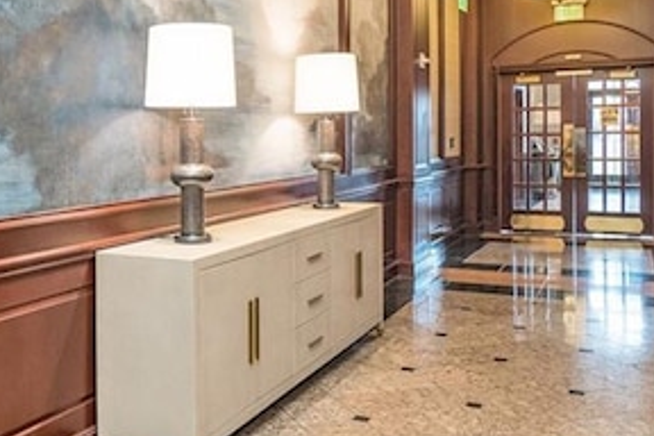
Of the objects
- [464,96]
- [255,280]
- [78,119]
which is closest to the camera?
[78,119]

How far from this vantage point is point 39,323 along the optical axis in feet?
9.28

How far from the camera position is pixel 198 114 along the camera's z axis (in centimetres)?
386

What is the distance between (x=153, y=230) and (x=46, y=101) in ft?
3.10

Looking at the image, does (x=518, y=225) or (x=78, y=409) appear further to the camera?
(x=518, y=225)

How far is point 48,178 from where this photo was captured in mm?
2815

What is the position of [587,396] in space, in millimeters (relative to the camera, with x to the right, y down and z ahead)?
(1312, 905, 4250)

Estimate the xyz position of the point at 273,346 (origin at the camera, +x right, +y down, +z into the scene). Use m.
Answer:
(-0.28, 0.61, 3.68)

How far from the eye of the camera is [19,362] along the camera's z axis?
8.99 ft

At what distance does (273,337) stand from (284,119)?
6.08 feet

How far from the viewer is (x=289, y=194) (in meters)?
5.08

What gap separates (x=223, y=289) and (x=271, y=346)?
597mm

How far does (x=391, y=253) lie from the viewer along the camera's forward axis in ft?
23.8

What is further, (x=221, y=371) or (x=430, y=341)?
(x=430, y=341)

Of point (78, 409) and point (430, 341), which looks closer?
point (78, 409)

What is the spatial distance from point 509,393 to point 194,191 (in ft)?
6.73

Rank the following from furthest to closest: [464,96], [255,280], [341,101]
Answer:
[464,96] → [341,101] → [255,280]

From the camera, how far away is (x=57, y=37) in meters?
2.81

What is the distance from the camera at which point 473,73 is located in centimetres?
1066

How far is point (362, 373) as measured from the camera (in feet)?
14.7

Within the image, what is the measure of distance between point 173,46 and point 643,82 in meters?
8.84

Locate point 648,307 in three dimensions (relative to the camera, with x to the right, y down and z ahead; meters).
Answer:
(2.44, 0.66, 6.38)

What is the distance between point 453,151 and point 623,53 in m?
2.66
